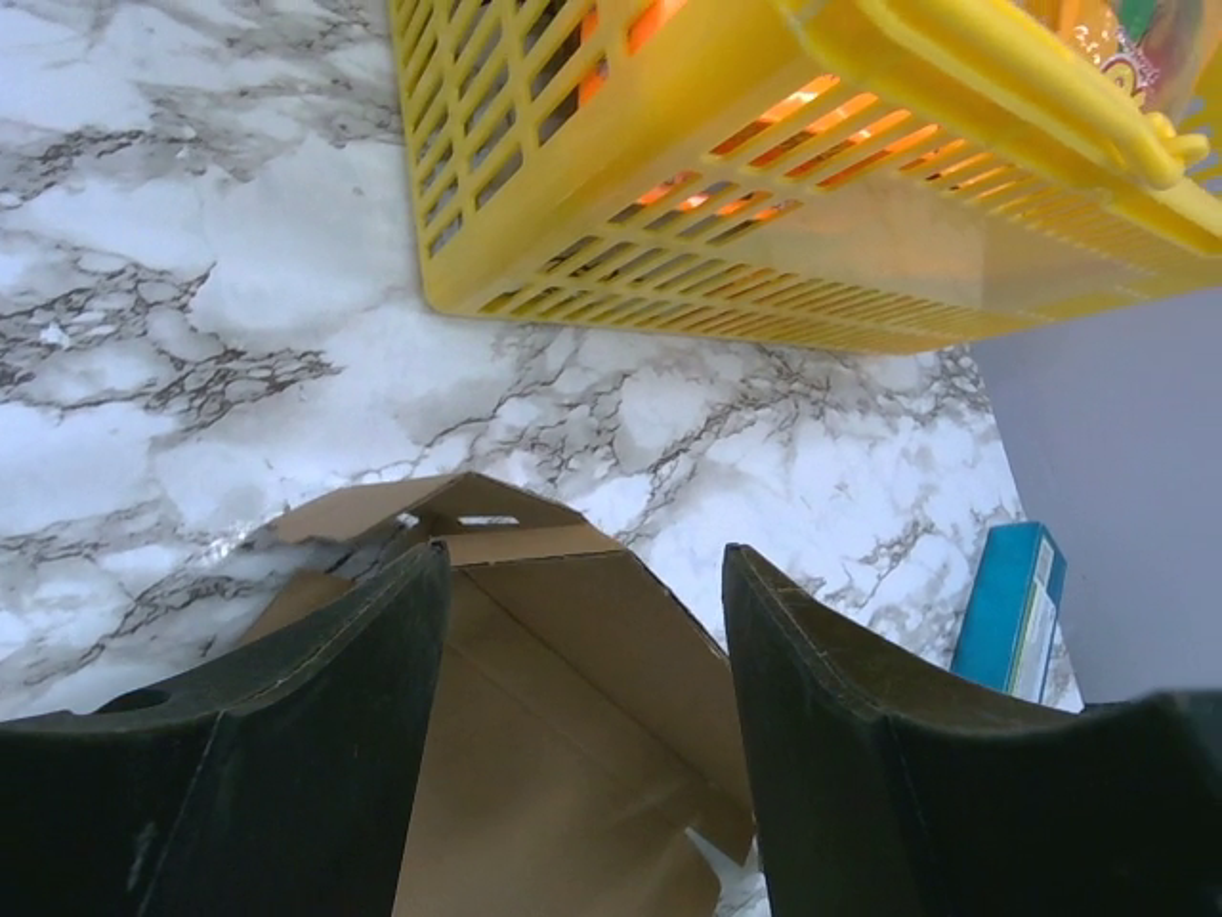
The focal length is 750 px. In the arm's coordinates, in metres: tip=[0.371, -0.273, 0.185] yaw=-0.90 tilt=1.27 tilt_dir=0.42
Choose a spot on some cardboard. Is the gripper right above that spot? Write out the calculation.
Cardboard: pixel (587, 744)
Going straight down, the gripper lands at: (320, 626)
Offset right in the image ≈ 0.121 m
Offset up in the image ≈ -0.044 m
Image right, in the arm's axes = (cos(yaw), sin(yaw)) = (cos(-0.90), sin(-0.90)) = (0.622, -0.783)
Image up, in the arm's axes = (-sin(yaw), cos(yaw)) = (0.783, 0.622)
Move = offset right * image right + offset up * image up = 0.121 * (0.622, -0.783) + (-0.044) * (0.783, 0.622) = (0.041, -0.122) m
Goal = tip + move = (0.371, -0.273) + (0.041, -0.122) = (0.412, -0.395) m
Length of the move = sqrt(0.041^2 + (-0.122)^2) = 0.129 m
Lined up (within 0.02 m)? 0.129 >= 0.02, so no
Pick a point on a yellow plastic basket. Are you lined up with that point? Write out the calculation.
Yellow plastic basket: pixel (884, 176)
Going straight down, the gripper lands at: (320, 626)
Offset right in the image ≈ 0.091 m
Offset up in the image ≈ 0.122 m
Image right, in the arm's axes = (cos(yaw), sin(yaw)) = (cos(-0.90), sin(-0.90)) = (0.622, -0.783)
Image up, in the arm's axes = (-sin(yaw), cos(yaw)) = (0.783, 0.622)
Move = offset right * image right + offset up * image up = 0.091 * (0.622, -0.783) + 0.122 * (0.783, 0.622) = (0.152, 0.005) m
Goal = tip + move = (0.371, -0.273) + (0.152, 0.005) = (0.523, -0.268) m
Length of the move = sqrt(0.152^2 + 0.005^2) = 0.152 m
Lined up (within 0.02 m)? 0.152 >= 0.02, so no
